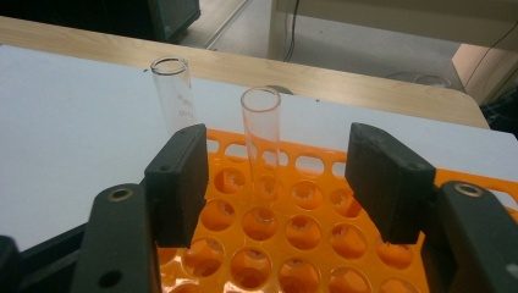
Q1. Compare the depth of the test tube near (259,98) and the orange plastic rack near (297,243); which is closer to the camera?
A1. The test tube

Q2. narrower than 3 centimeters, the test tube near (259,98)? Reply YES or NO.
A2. YES

